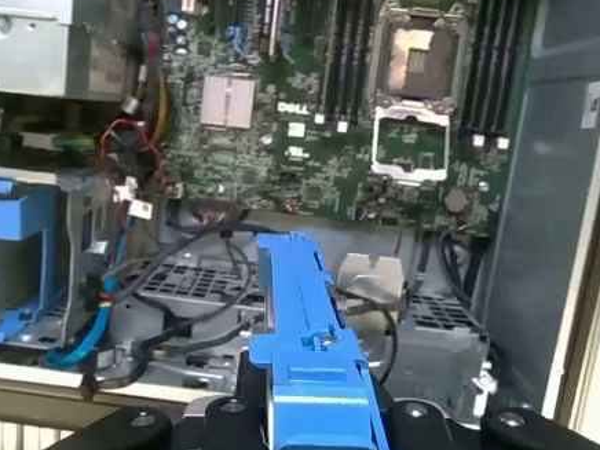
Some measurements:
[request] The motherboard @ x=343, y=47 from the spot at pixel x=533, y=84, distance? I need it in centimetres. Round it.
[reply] 16 centimetres
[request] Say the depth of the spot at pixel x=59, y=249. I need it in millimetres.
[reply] 417 millimetres
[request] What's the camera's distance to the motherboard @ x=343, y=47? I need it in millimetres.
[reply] 470 millimetres
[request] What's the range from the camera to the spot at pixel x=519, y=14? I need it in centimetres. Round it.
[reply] 47 centimetres
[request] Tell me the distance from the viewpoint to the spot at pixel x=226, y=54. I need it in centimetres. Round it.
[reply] 47 centimetres
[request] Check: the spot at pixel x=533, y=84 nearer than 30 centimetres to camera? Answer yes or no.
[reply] no
